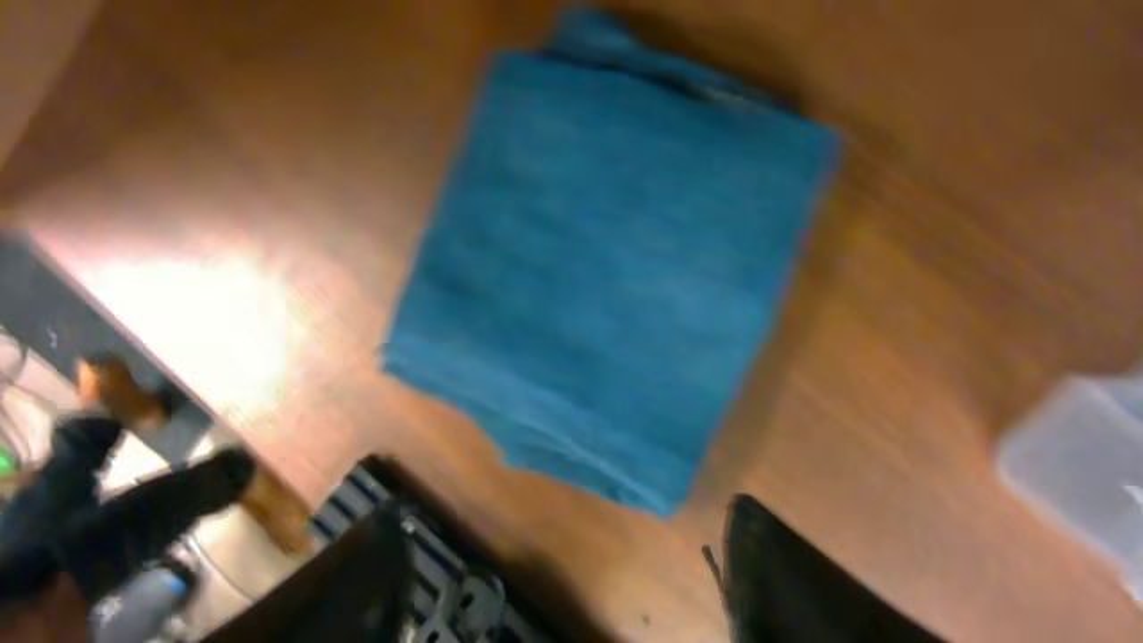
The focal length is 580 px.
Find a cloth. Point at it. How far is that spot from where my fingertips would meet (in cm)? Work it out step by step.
Where the fingertips would meet: pixel (569, 528), depth ≈ 9.5 cm
Cloth: pixel (609, 252), depth ≈ 31.0 cm
Ahead = object depth − fingertip depth = 31.0 − 9.5 = 21.5 cm
Right of the fingertips ≈ 1.9 cm
Down from the fingertips ≈ -7.1 cm
Straight-line distance = √(ahead² + right² + down²) = √(21.5² + 1.9² + (-7.1)²) = 22.7 cm
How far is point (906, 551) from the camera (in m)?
0.344
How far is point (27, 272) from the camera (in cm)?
129.1
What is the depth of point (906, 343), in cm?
33.8
